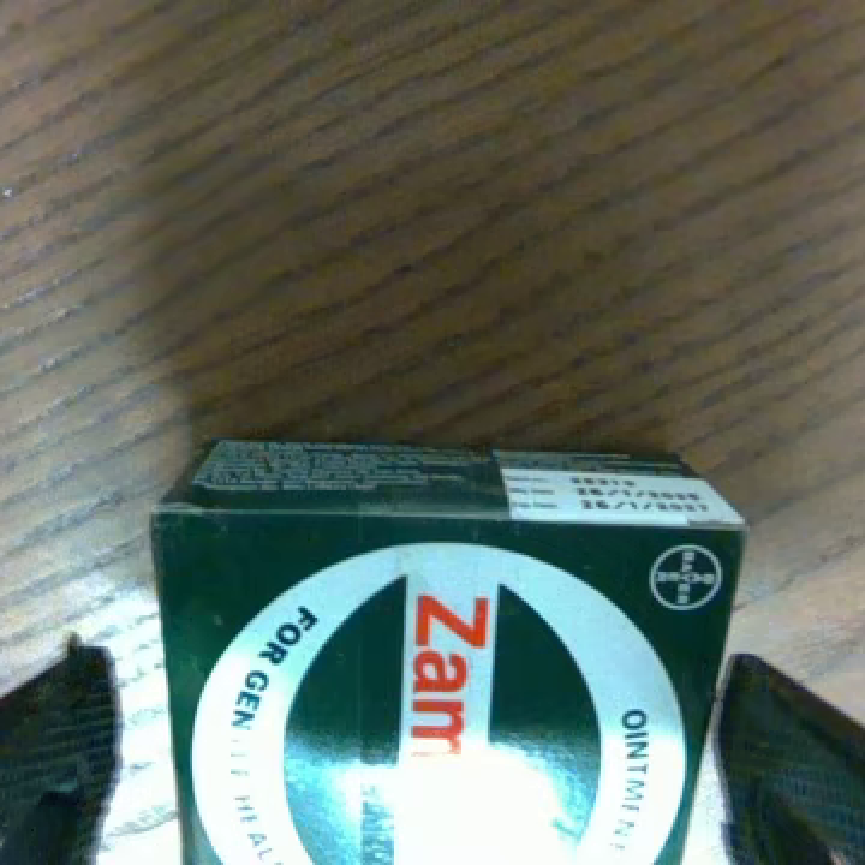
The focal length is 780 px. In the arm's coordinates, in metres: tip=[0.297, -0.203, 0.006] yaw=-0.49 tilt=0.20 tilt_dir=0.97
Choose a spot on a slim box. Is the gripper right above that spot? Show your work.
Slim box: at (448, 611)
Spot straight below the gripper: (414, 715)
Error right in the picture ≈ 0.003 m
Error up in the picture ≈ 0.021 m
Picture right, in the arm's axes = (cos(yaw), sin(yaw)) = (cos(-0.49), sin(-0.49)) = (0.882, -0.471)
Picture up, in the arm's axes = (-sin(yaw), cos(yaw)) = (0.471, 0.882)
Move = error right × picture right + error up × picture up = 0.003 × (0.882, -0.471) + 0.021 × (0.471, 0.882) = (0.013, 0.017) m
New position = tip + move = (0.297, -0.203) + (0.013, 0.017) = (0.310, -0.186) m
Length of the move = √(0.013² + 0.017²) = 0.021 m
Lined up (within 0.02 m)? 0.021 ≥ 0.02, so no
